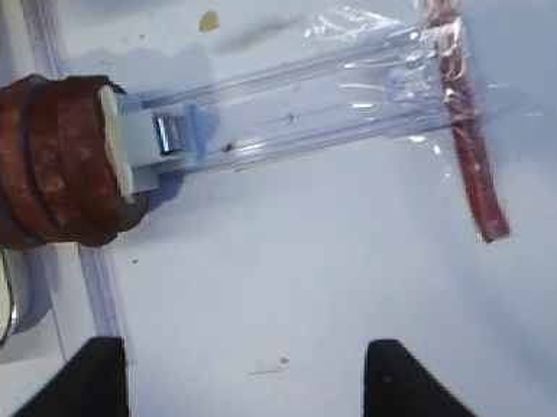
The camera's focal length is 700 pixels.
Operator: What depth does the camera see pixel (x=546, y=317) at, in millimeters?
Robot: 269 mm
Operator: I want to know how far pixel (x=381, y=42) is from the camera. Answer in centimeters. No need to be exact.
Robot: 27 cm
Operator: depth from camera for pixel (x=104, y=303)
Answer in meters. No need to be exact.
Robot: 0.31 m
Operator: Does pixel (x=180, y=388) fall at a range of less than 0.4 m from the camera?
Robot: Yes
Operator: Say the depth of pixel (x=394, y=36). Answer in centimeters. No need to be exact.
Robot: 27 cm
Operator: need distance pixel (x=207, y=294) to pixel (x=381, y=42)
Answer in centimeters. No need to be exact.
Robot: 13 cm
